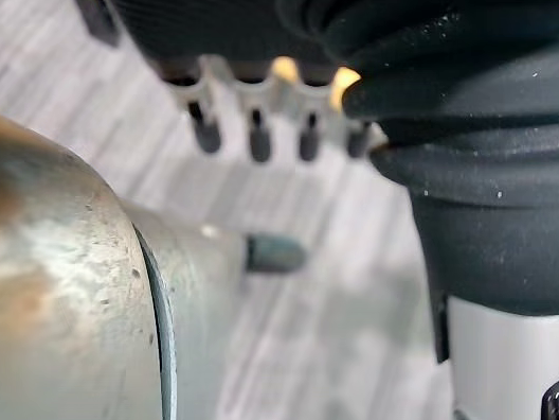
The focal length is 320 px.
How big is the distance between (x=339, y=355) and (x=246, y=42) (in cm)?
52.8

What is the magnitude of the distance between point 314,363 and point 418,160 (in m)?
0.516

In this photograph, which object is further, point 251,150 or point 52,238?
point 251,150

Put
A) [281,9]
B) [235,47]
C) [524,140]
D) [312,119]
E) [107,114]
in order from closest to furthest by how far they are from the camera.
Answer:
1. [524,140]
2. [281,9]
3. [235,47]
4. [312,119]
5. [107,114]

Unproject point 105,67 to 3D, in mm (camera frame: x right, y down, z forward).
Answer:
(-295, -241, 548)

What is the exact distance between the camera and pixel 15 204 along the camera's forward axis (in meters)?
0.076

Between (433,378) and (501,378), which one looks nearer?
(501,378)

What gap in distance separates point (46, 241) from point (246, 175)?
19.02 inches

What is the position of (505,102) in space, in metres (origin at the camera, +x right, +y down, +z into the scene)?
(0.033, -0.015, 0.048)

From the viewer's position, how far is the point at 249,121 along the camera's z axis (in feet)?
0.530

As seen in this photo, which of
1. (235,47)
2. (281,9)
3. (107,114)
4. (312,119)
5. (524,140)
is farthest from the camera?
(107,114)

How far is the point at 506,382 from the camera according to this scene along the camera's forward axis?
0.069m

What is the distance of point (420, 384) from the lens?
0.547 meters

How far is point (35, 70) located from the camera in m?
0.522

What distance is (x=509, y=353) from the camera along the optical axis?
66 millimetres

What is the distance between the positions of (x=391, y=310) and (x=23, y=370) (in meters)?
0.575

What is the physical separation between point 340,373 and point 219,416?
0.199 meters

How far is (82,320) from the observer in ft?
0.258

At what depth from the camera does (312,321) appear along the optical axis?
0.525 meters

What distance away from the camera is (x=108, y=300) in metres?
0.087

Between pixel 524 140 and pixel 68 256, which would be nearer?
pixel 524 140

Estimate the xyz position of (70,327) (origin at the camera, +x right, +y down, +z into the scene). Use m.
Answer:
(-0.051, 0.028, 0.076)

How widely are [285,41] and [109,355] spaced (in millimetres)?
98
